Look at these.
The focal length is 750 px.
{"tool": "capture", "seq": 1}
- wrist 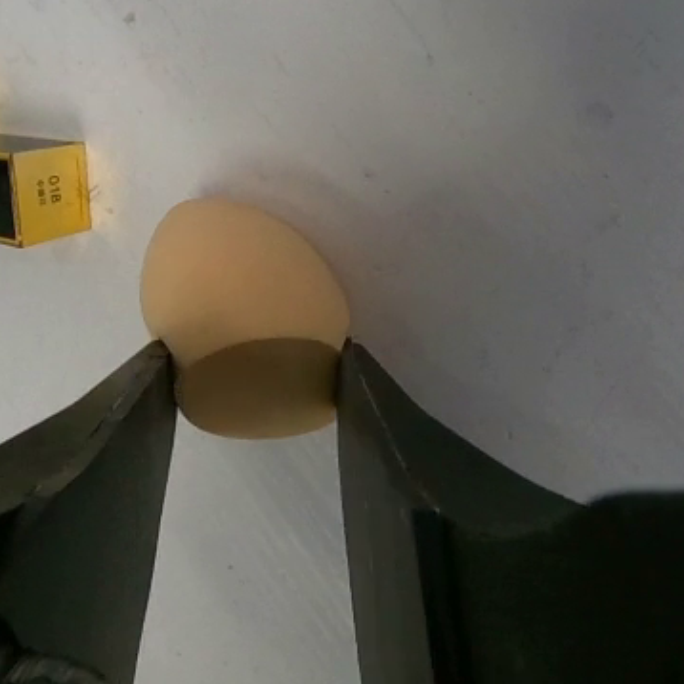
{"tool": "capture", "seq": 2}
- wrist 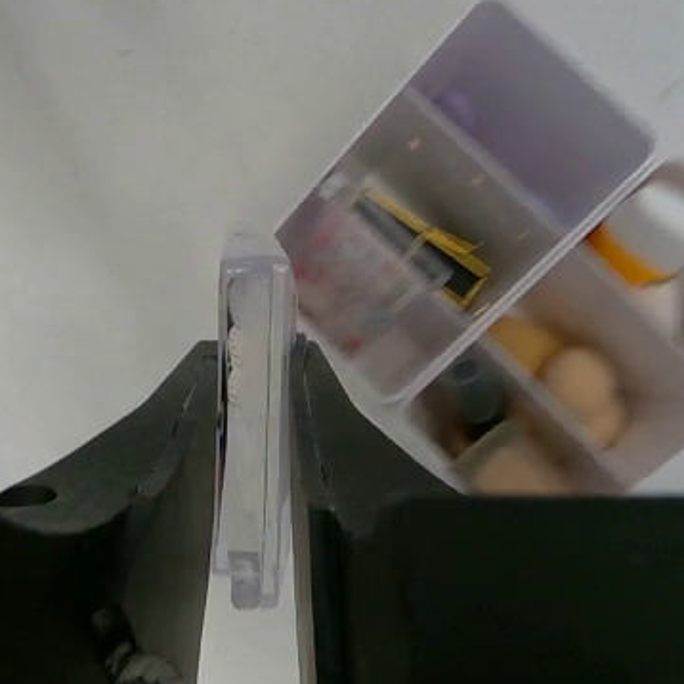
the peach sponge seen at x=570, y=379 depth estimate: 35 cm.
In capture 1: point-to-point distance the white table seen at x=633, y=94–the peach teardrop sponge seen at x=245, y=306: 7 cm.
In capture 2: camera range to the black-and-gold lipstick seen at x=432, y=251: 36 cm.
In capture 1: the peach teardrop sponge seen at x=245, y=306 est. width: 4 cm.
